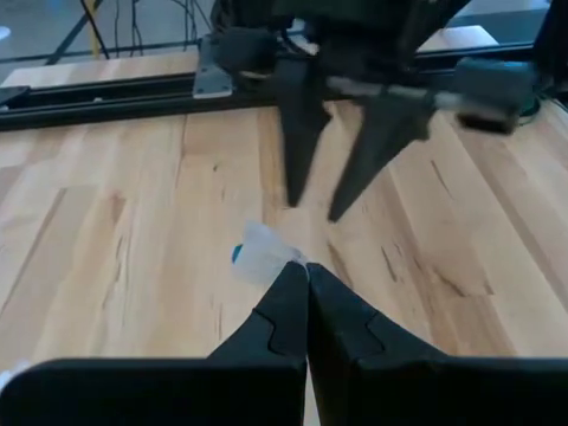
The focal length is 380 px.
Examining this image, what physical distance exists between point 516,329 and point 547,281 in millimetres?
55

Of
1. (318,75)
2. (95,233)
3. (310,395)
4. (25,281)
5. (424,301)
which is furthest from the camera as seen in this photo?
(95,233)

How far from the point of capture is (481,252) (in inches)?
12.74

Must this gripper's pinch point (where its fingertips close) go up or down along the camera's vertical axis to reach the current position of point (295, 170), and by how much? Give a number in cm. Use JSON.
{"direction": "up", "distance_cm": 4.6}

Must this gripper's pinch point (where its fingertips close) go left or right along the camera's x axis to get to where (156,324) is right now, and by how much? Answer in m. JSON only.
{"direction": "left", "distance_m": 0.105}

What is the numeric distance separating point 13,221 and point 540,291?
18.83 inches

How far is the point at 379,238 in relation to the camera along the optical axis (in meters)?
0.340

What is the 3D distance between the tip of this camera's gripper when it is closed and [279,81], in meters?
0.153

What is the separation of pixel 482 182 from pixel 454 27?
34.5 cm

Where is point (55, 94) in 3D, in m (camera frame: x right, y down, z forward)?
(-0.316, -0.164, 0.514)

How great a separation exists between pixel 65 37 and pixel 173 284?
288.0cm

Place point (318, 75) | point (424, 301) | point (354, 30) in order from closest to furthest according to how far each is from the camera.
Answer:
point (354, 30) → point (318, 75) → point (424, 301)

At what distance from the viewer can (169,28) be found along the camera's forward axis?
252.1cm

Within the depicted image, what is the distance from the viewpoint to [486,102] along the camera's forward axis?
0.594ft

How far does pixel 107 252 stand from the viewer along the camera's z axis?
34.2 centimetres

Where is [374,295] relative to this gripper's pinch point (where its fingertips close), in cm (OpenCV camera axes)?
(6.4, 4.4, 19.1)

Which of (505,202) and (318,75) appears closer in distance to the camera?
(318,75)

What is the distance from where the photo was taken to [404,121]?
0.208m

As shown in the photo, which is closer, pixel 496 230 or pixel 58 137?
pixel 496 230

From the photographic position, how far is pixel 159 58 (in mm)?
591

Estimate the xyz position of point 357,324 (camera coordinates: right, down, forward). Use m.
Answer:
(0.013, 0.020, 0.069)

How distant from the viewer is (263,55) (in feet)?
0.794

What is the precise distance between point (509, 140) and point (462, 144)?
0.052m

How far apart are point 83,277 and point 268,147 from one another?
0.758 ft

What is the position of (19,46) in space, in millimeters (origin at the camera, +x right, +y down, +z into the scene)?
(-1746, -1096, 2451)

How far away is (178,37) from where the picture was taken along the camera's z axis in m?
2.423
